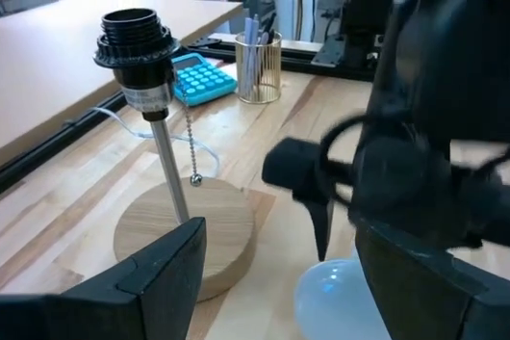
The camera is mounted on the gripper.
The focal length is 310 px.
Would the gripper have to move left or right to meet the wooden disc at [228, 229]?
left
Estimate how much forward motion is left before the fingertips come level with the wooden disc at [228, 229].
17.1 centimeters
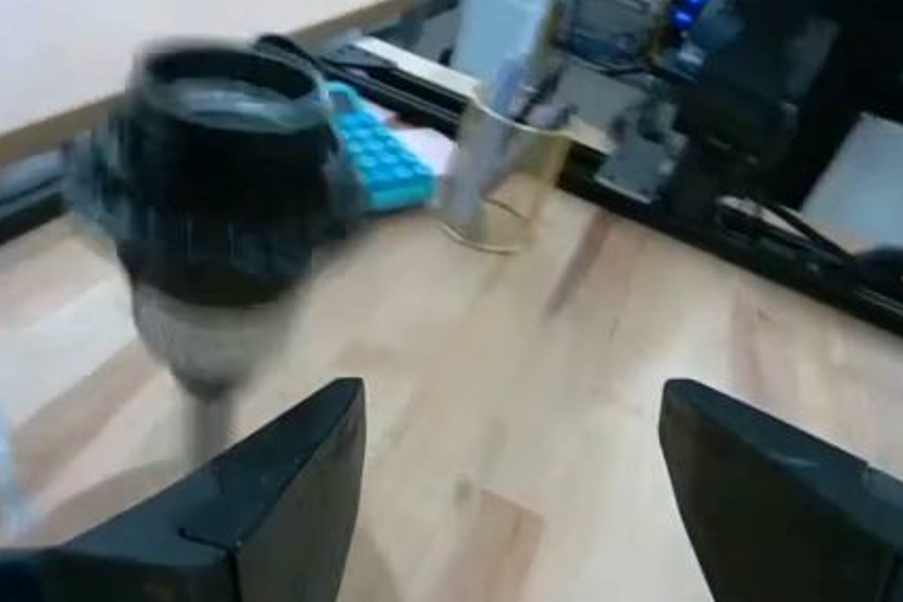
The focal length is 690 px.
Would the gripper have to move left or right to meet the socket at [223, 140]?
left
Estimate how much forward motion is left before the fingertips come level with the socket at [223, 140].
8.7 centimeters
